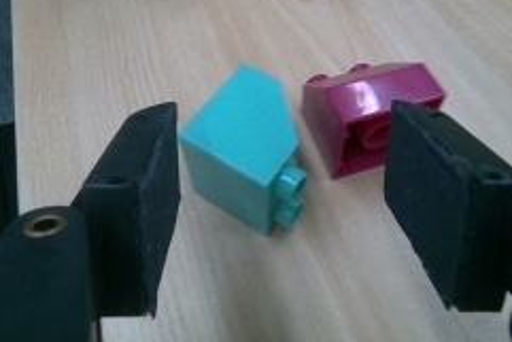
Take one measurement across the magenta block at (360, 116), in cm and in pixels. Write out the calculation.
Real size ≈ 4.3 cm
Opposite edges: (310, 131), (445, 93)
Apparent size = √((445 - 310)² + (131 - 93)²) = 140 px
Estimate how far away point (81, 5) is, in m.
0.209
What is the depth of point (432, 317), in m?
0.123
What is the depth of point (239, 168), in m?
0.118
